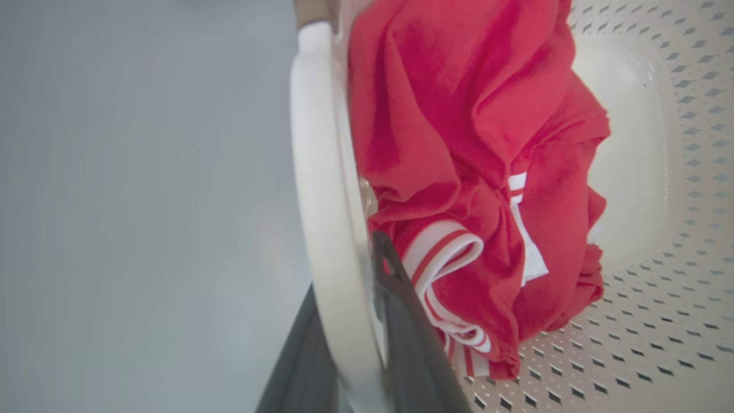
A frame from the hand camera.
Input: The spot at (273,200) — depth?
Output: 231 mm
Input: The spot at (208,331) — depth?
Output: 240 mm
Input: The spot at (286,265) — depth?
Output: 236 mm
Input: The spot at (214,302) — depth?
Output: 238 mm
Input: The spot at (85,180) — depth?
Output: 230 mm
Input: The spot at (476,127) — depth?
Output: 114 mm
